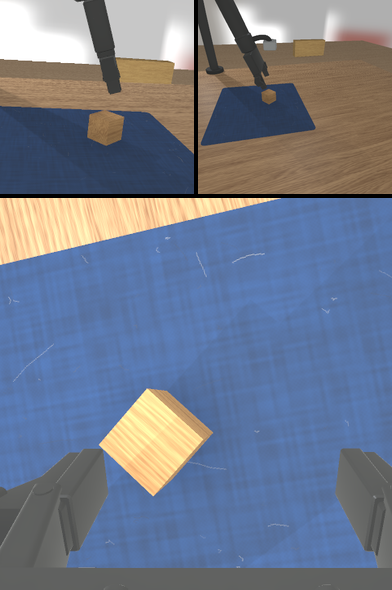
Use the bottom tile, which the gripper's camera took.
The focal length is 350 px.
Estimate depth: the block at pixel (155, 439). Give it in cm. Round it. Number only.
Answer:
18
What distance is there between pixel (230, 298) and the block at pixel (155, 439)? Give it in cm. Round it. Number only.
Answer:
10
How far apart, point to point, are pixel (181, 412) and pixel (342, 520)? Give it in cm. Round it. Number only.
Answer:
12
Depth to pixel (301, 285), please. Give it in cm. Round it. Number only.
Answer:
21
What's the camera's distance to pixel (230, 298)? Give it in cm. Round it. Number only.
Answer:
22
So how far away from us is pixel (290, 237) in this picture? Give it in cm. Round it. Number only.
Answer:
21
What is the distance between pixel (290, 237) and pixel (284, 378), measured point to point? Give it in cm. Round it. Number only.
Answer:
9
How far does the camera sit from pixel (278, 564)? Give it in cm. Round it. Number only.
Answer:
21
